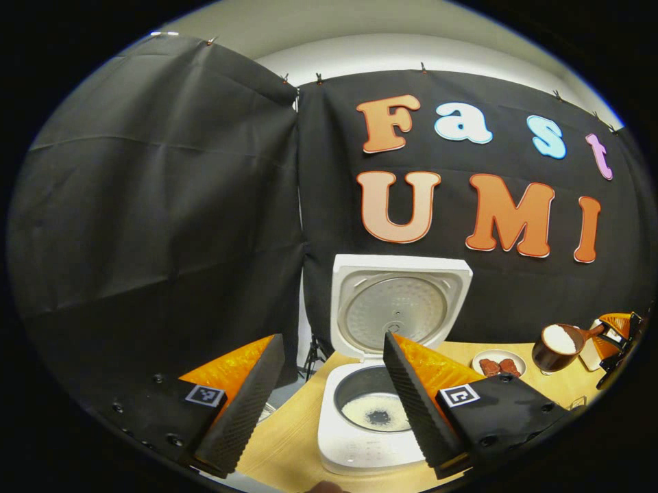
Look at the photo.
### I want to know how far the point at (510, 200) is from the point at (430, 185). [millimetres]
326 millimeters

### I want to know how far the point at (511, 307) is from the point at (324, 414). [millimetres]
813 millimeters

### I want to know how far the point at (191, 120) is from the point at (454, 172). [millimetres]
926 millimeters

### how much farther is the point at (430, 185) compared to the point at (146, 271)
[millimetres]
360 millimeters

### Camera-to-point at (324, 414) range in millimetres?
259 millimeters

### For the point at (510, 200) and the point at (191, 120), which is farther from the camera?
the point at (510, 200)

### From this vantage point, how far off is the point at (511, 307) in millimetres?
611 millimeters

